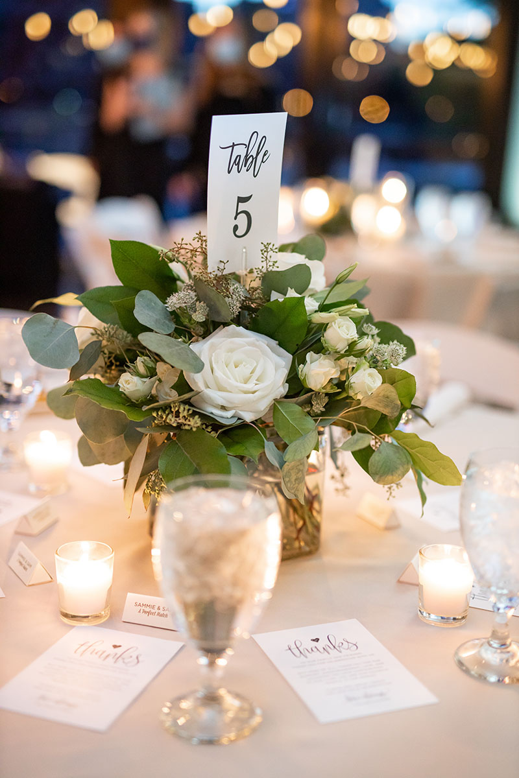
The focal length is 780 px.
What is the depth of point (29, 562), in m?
0.936
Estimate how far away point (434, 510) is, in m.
1.196
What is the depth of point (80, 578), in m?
0.842
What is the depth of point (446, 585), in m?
0.871
